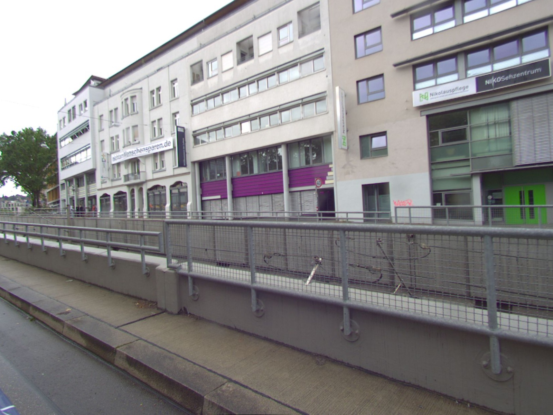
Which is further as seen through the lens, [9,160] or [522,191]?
[9,160]

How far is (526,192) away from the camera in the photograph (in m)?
20.0

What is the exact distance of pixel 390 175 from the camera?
885 inches

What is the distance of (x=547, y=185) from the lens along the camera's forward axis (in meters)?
19.5

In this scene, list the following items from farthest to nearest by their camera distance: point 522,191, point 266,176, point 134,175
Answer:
point 134,175 > point 266,176 > point 522,191

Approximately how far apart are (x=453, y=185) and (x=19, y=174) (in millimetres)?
79673

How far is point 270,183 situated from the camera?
95.5 ft

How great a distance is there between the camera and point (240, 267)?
14731 millimetres

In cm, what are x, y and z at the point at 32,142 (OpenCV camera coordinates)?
(-4884, -1265, 6578)

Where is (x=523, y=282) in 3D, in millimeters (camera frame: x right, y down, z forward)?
(5962, 1761, 8808)

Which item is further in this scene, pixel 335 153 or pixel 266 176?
pixel 266 176

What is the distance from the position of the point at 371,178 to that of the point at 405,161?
2.27 meters

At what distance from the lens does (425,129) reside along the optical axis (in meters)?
21.3

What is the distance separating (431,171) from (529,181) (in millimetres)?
4854

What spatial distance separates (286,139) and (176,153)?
1446cm

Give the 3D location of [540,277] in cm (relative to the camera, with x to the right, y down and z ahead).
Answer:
(622, 160, 861)

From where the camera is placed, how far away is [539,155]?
1850cm

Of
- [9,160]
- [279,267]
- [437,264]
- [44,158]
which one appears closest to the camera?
[437,264]

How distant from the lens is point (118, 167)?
142 feet

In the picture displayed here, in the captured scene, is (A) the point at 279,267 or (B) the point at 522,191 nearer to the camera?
(A) the point at 279,267

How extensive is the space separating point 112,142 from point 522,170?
43.1 m

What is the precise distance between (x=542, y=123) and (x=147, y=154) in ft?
111

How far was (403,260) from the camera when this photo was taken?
34.3 feet
